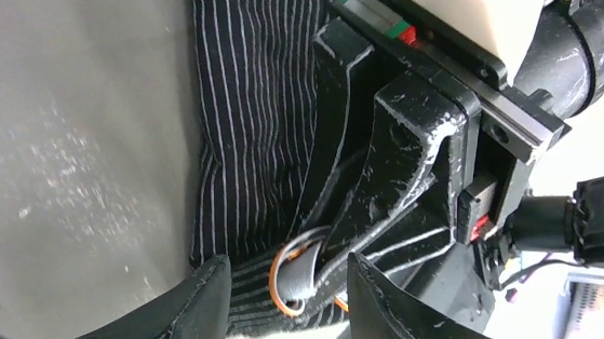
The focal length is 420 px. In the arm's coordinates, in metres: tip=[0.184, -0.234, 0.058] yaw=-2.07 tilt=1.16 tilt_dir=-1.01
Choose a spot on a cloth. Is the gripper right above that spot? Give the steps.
Cloth: at (260, 1)
Spot straight below the gripper: (204, 259)
Offset right in the image ≈ 0.020 m
Offset up in the image ≈ 0.119 m
Image right, in the arm's axes = (cos(yaw), sin(yaw)) = (cos(-2.07), sin(-2.07)) = (-0.479, -0.878)
Image up, in the arm's axes = (-sin(yaw), cos(yaw)) = (0.878, -0.479)
Move = offset right * image right + offset up * image up = 0.020 * (-0.479, -0.878) + 0.119 * (0.878, -0.479) = (0.095, -0.075) m
Target = tip + move = (0.184, -0.234) + (0.095, -0.075) = (0.279, -0.309) m
Distance to move = sqrt(0.095^2 + (-0.075)^2) = 0.121 m
Lined up (within 0.02 m)? 0.121 >= 0.02, so no
